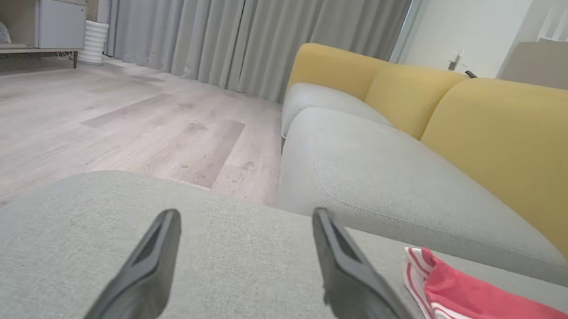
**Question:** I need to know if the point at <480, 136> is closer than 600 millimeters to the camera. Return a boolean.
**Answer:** false

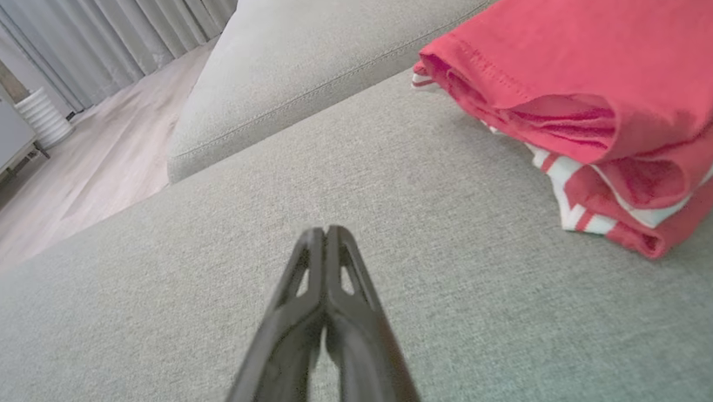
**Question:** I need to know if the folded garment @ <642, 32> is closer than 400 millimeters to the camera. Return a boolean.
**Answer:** true

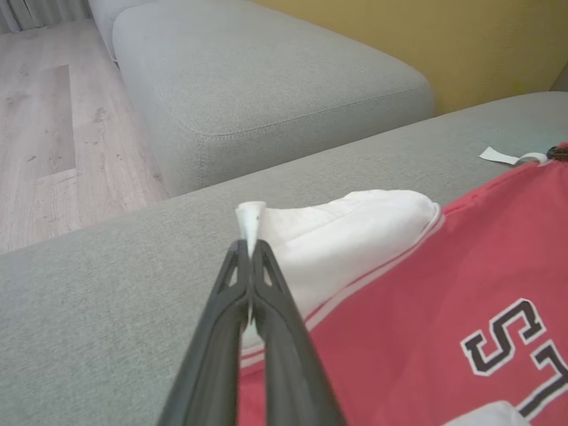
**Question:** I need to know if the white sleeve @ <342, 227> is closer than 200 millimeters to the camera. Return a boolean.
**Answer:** true

